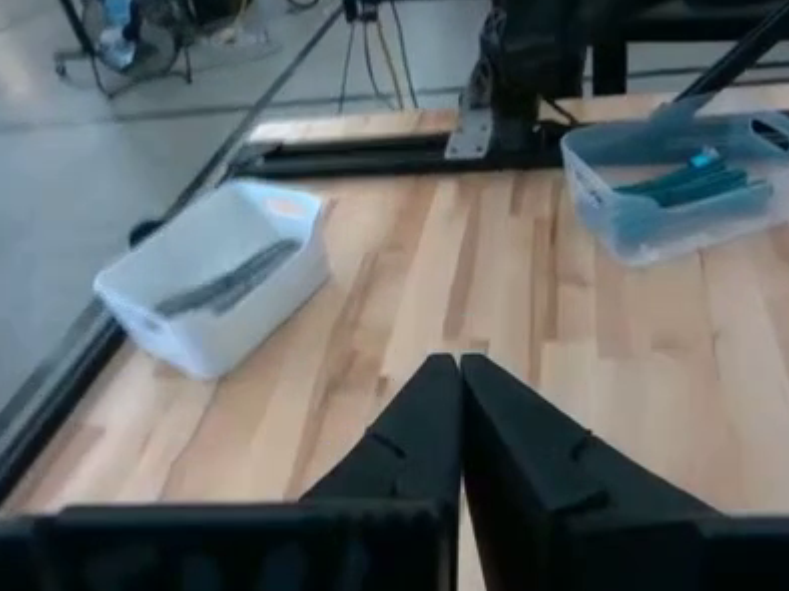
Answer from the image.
What distance separates the white bin at (249, 217) from the camera, in inches? A rough figure will do. Say it as you would aloud.
Answer:
twenty-eight inches
Width across the white bin at (249, 217), please. Give it in inches. A rough figure will do. Say it as you would aloud.
Answer:
nine inches
